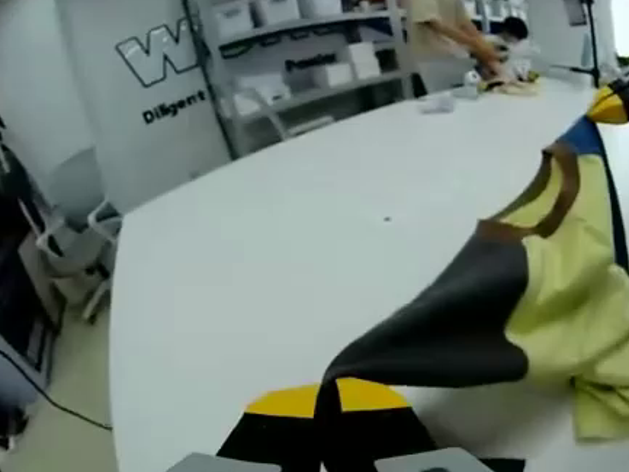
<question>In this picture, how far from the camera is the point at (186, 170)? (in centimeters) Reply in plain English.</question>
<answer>It's roughly 234.0 centimeters from the lens.</answer>
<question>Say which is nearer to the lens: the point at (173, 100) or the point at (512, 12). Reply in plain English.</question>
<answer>The point at (173, 100) is nearer the lens.</answer>
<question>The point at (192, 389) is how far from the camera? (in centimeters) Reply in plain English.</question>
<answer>Somewhere near 29.4 centimeters.</answer>
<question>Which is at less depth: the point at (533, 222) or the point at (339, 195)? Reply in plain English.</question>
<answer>Going with the point at (533, 222).</answer>
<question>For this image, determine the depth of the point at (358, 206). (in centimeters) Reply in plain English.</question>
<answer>Roughly 52.9 centimeters from the viewpoint.</answer>
